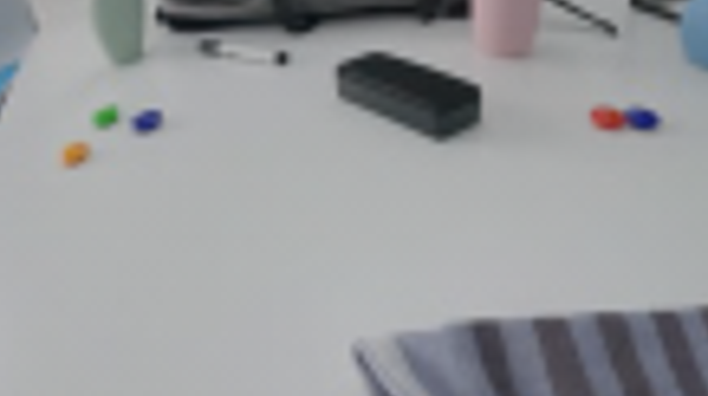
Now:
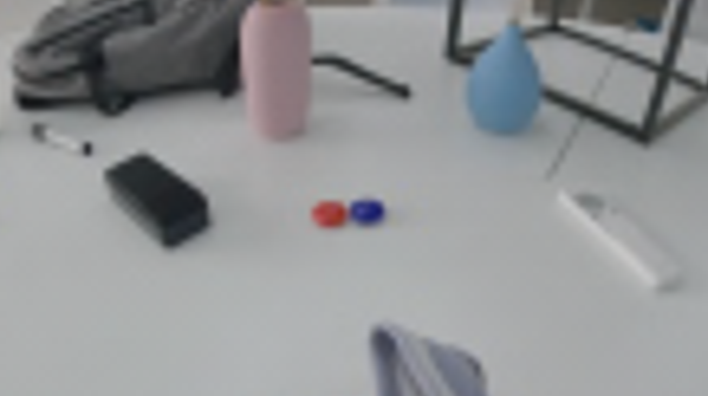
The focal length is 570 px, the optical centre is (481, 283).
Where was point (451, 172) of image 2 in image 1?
[691, 95]
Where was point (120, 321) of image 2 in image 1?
[406, 203]
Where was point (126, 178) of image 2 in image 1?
[372, 70]
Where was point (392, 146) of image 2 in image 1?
[624, 70]
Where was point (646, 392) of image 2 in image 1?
out of view
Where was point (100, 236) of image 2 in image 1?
[340, 129]
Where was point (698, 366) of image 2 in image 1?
out of view
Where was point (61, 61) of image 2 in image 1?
out of view
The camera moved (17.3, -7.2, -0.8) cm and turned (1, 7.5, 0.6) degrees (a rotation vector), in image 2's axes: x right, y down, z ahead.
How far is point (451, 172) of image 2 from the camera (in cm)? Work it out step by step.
Match in image 1: (691, 95)
Lens distortion: too large to triangulate
Depth by eye ≈ 57.4 cm
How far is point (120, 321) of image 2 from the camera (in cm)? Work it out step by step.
Match in image 1: (406, 203)
Lens distortion: too large to triangulate
Depth by eye ≈ 36.0 cm
